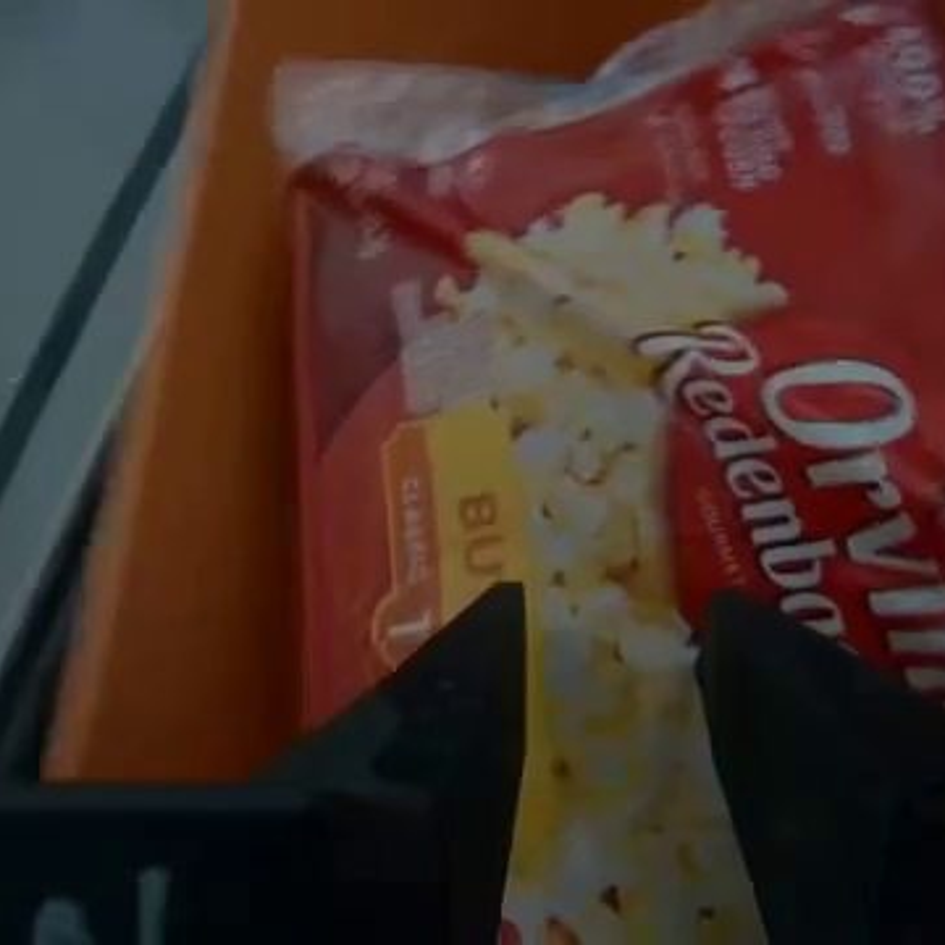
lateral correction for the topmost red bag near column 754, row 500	right
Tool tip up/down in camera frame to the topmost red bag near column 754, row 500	up
